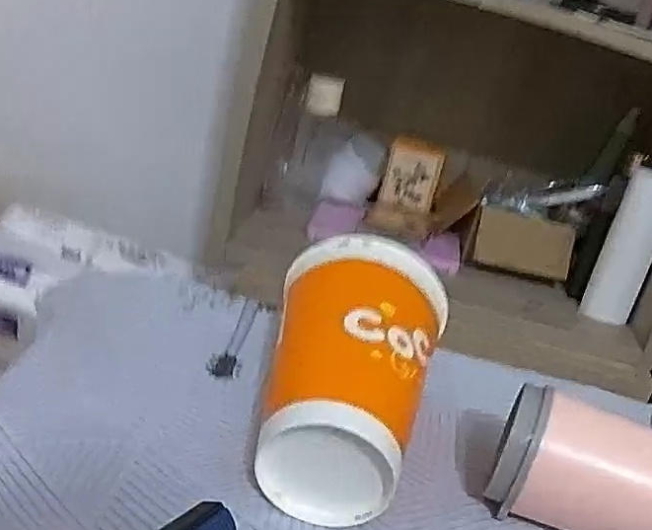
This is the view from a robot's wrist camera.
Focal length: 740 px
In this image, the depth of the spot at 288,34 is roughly 73 centimeters.
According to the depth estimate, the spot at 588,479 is 29 centimeters from the camera.
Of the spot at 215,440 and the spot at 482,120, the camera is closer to the spot at 215,440.
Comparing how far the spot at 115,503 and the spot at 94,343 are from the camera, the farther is the spot at 94,343.
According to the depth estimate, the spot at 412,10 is 88 centimeters from the camera.
